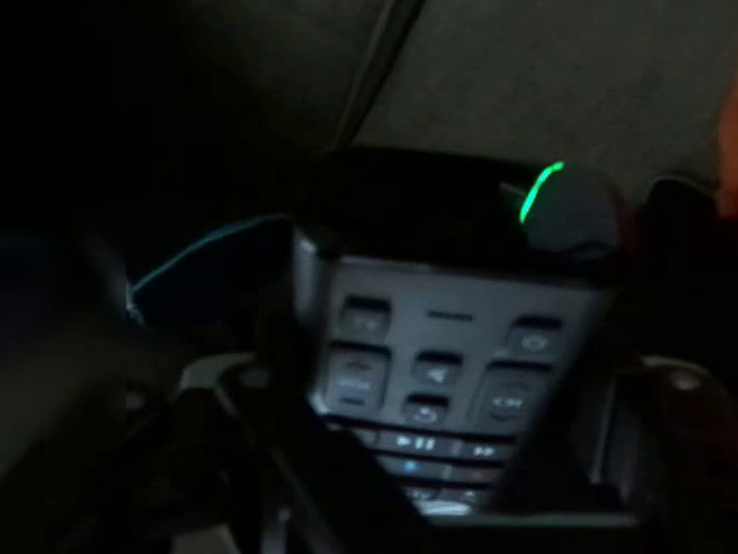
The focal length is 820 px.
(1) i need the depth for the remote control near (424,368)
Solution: About 14.0 cm.
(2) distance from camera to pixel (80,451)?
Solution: About 10.2 cm.
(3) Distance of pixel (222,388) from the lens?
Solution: About 12.2 cm.
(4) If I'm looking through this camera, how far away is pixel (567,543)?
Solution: About 9.8 cm.
